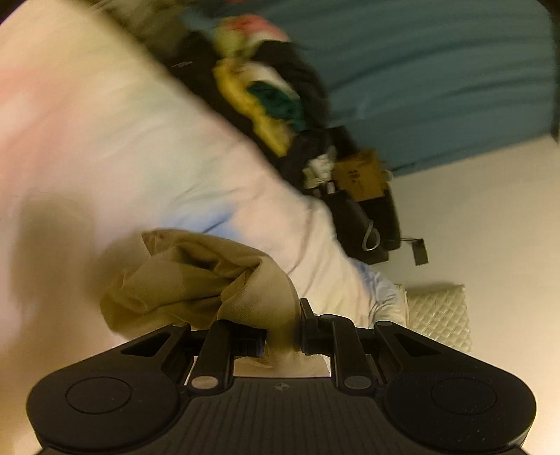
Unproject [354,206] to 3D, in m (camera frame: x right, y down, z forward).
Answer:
(0.325, -0.164, 1.136)

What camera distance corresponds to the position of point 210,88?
0.738 m

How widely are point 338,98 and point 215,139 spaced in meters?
1.150

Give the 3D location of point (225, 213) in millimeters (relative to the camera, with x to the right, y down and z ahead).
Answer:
(-91, -47, 410)

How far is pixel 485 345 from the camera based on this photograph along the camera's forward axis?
1088mm

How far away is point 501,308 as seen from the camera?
1113mm

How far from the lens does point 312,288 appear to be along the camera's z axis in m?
0.590

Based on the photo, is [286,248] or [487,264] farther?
[487,264]

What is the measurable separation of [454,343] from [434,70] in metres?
1.527

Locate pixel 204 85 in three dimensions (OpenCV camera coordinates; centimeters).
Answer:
(-26.0, -52.6, 72.4)

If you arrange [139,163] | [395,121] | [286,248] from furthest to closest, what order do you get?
[395,121] → [286,248] → [139,163]

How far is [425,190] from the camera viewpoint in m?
1.672

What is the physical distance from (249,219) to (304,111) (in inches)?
29.63

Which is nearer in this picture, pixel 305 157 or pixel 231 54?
pixel 231 54

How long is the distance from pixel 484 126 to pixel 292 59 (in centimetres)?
146.7

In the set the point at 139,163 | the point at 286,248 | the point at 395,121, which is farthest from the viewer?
the point at 395,121

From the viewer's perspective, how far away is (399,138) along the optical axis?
1536 mm

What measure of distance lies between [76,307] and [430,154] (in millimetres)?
2041

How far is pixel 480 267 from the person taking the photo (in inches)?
50.44

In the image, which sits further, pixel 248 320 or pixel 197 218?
pixel 197 218

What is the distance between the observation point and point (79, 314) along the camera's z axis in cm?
19.1

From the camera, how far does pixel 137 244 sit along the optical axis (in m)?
0.273

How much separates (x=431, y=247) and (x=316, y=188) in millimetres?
912
